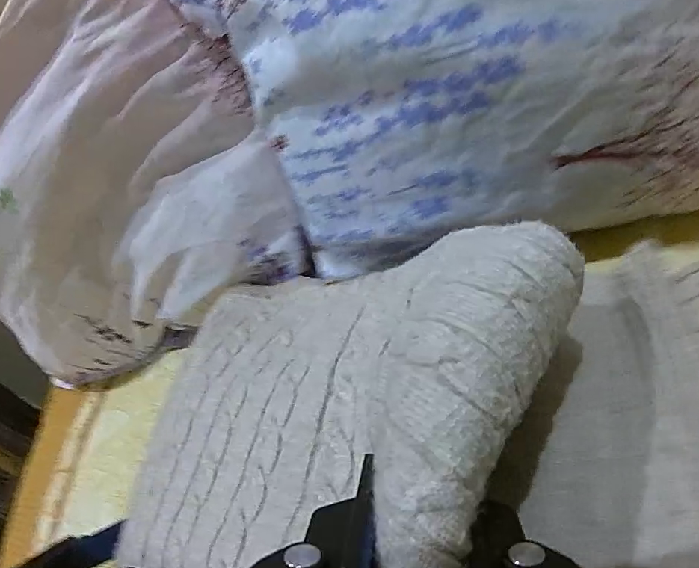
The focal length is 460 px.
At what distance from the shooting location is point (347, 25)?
0.165 metres

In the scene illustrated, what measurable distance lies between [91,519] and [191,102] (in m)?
0.359

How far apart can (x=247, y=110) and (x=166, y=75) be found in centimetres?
5.6

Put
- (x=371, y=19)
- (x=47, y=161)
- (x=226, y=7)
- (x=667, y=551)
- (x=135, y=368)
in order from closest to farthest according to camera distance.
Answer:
(x=667, y=551) < (x=371, y=19) < (x=226, y=7) < (x=47, y=161) < (x=135, y=368)

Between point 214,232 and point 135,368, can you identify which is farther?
point 135,368

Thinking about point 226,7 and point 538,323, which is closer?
point 538,323

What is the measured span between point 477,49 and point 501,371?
0.117 m

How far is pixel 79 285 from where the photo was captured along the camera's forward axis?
34.3 cm

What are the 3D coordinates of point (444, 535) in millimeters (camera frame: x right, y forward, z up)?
(18, 79, -49)

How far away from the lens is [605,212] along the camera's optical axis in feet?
0.572

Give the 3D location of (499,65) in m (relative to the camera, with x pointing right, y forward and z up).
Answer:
(0.050, 0.148, 0.081)

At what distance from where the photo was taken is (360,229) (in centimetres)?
22.4

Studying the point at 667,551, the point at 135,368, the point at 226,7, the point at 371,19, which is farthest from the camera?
the point at 135,368

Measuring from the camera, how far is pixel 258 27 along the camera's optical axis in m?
0.193

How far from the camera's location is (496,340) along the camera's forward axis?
104 millimetres

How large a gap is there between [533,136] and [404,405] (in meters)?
0.118

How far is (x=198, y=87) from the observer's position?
9.73 inches

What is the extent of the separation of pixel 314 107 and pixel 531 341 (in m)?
0.148

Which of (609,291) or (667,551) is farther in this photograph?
(609,291)

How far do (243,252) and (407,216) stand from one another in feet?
0.404

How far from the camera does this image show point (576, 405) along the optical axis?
0.148m

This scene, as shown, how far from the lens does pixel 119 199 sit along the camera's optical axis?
0.292m

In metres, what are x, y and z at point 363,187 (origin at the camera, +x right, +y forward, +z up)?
(0.006, 0.210, 0.044)
